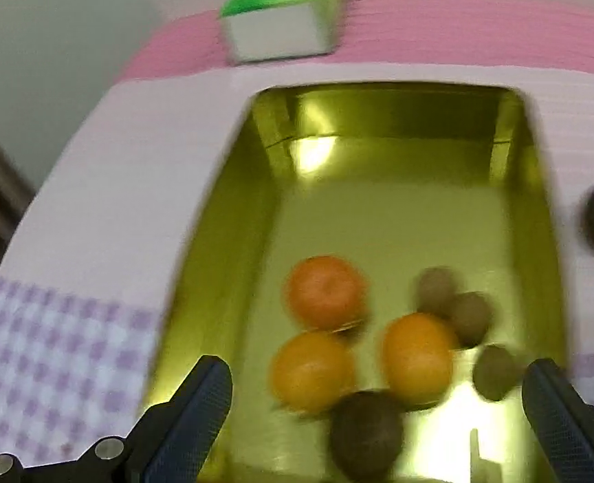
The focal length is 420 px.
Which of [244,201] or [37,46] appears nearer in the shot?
[244,201]

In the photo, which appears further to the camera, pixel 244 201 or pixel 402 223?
pixel 244 201

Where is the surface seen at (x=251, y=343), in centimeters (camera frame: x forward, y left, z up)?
(22.0, 2.5, -5.4)

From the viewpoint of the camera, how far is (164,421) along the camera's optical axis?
8.3 centimetres

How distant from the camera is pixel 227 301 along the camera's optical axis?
235mm

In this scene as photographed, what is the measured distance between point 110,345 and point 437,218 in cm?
21.4

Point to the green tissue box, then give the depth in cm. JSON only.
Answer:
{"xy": [282, 11], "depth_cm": 32.9}

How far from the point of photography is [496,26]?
0.339m

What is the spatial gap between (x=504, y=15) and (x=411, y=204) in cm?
27.1

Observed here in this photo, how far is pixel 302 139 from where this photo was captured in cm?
29.6

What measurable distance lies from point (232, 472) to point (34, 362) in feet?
0.560

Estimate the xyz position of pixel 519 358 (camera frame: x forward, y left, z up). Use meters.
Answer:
(0.179, -0.106, -0.058)

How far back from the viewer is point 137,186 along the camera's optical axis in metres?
0.316

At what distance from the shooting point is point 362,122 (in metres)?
0.273

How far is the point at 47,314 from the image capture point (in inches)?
10.57

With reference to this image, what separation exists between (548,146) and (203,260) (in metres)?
0.233

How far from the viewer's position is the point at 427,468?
164 mm
